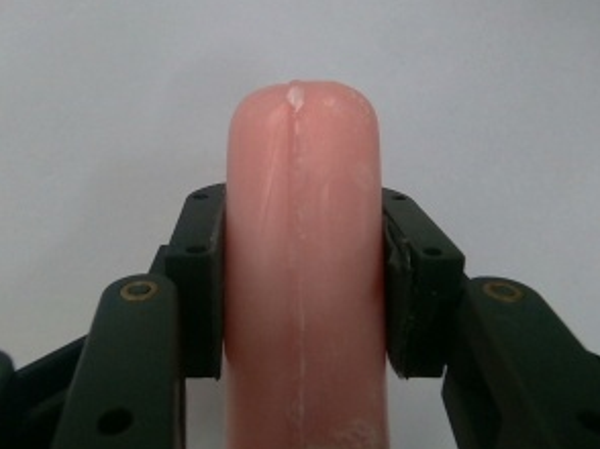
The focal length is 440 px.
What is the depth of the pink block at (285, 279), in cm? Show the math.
Real size ~ 2.8 cm
Opposite edges: (228, 281), (383, 277)
Size in pixels = sqrt((383 - 228)**2 + (281 - 277)**2) = 155 px
Depth = focal length * real size / size in pixels = 440 * 2.8 / 155 = 7.9 cm
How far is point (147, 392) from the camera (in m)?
0.054
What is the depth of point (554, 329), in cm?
6.5
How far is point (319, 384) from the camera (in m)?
0.074
